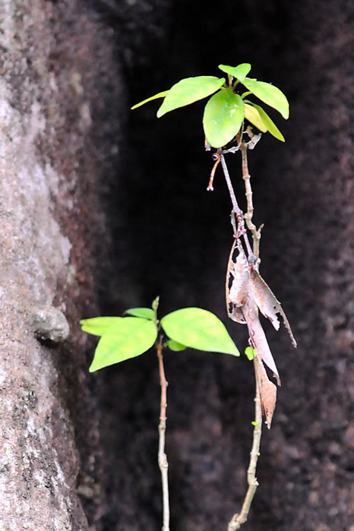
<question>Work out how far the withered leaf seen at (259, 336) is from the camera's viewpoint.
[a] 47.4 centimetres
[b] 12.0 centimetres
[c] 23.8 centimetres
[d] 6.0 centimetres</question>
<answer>[a] 47.4 centimetres</answer>
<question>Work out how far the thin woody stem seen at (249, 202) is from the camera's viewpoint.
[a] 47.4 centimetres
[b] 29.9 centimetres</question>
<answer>[a] 47.4 centimetres</answer>
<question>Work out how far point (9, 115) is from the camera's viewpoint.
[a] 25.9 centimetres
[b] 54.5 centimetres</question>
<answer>[b] 54.5 centimetres</answer>
